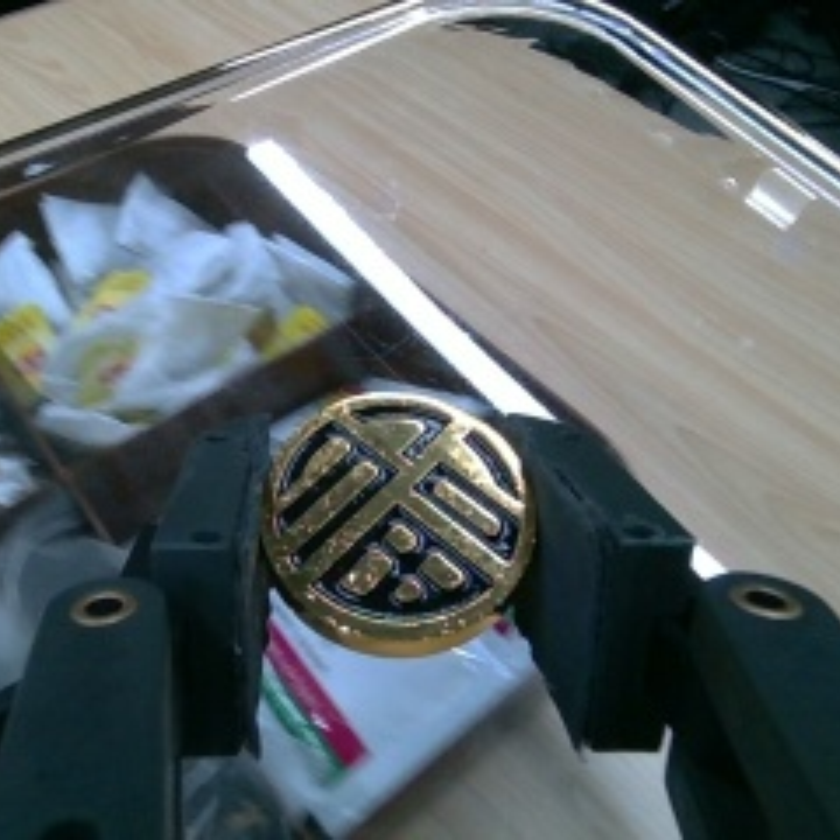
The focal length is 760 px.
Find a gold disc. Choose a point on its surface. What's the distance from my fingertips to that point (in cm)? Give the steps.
Where the fingertips would meet: pixel (380, 478), depth: about 11.2 cm
Gold disc: pixel (397, 530), depth: about 8.8 cm
Forward = object depth - fingertip depth = 8.8 - 11.2 = -2.4 cm
Right of the fingertips: about 0.0 cm
Down from the fingertips: about 0.4 cm
Total distance = sqrt(forward^2 + right^2 + down^2) = sqrt((-2.4)^2 + 0.0^2 + 0.4^2) = 2.4 cm
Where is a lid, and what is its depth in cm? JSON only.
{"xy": [390, 211], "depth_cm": 37.9}
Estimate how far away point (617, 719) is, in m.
0.076
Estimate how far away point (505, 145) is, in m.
0.416
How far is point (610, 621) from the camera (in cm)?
7.3
